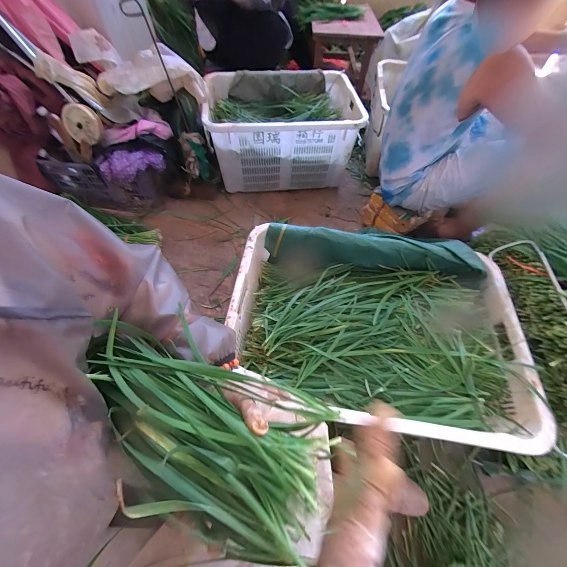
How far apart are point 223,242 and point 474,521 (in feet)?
3.863

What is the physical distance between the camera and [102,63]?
935mm

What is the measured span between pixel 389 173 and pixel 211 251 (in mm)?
743

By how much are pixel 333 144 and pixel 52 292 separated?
45.40 inches

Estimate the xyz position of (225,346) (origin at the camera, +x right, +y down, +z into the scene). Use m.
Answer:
(-0.075, 0.081, 0.328)

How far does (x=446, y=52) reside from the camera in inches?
25.96

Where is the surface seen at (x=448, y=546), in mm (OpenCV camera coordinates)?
(405, 646, 626)

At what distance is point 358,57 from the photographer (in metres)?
1.709

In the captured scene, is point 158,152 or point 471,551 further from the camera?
point 158,152

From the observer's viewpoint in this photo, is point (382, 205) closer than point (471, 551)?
No

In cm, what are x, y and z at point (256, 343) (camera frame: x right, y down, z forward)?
(-6.9, 15.3, 65.4)

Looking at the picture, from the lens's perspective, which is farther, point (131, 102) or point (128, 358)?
point (131, 102)

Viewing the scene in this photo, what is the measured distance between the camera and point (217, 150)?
104.1cm

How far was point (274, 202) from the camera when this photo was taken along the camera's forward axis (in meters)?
1.236

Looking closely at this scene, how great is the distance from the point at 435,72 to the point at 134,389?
978 millimetres

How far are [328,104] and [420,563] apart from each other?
164.9 cm

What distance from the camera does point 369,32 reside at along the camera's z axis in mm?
1398

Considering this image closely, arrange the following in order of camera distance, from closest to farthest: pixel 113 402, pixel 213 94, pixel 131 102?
pixel 113 402
pixel 131 102
pixel 213 94

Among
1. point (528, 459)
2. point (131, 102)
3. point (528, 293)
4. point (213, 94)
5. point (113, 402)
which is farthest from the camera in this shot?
point (213, 94)

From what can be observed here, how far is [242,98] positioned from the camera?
3.971 feet

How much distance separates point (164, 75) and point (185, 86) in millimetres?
95

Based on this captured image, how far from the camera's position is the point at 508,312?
0.614 meters

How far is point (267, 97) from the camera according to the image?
1209mm
